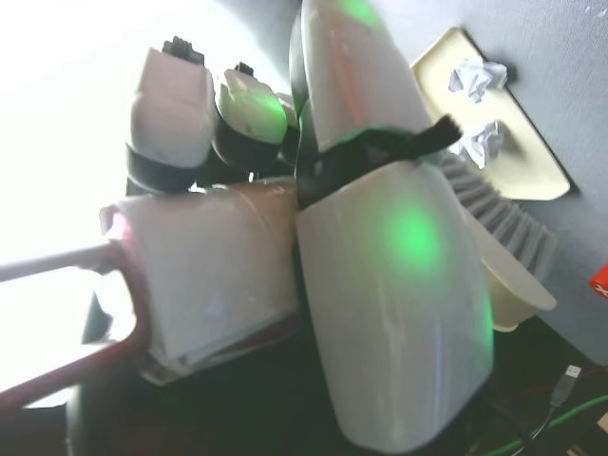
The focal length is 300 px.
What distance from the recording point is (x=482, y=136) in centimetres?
26.4
